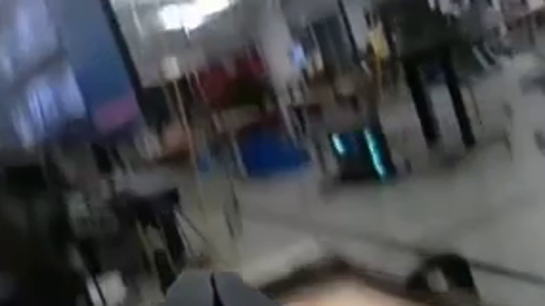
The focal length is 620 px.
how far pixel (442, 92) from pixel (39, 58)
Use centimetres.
479.9 centimetres.
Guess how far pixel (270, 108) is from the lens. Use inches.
218.4 inches.
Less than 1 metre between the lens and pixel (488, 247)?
Nope.
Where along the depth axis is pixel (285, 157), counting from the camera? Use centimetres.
565.9 centimetres.
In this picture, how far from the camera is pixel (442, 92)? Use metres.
5.668 metres.
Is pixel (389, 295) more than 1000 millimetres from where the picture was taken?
Nope.
